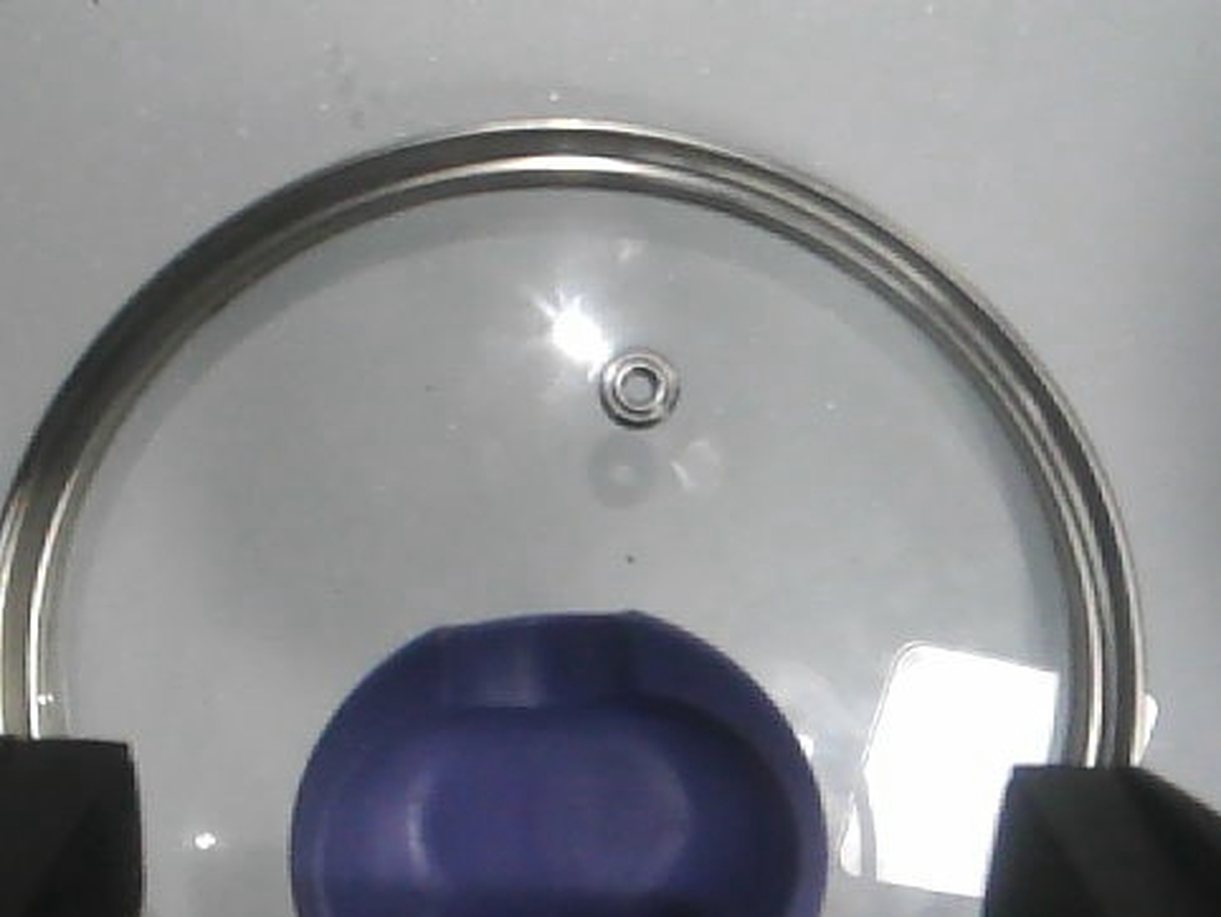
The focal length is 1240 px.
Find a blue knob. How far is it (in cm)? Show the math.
Position in the image: (553, 875)
Endpoints: (293, 876), (825, 825)
Apparent size = √((825 - 293)² + (876 - 825)²) = 534 px
Actual size ≈ 6.1 cm
Distance from the camera = focal length × actual size / apparent size = 1240 × 6.1 / 534 = 14.2 cm
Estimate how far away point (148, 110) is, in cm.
18.0
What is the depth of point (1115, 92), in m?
0.180
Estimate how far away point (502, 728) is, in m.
0.146
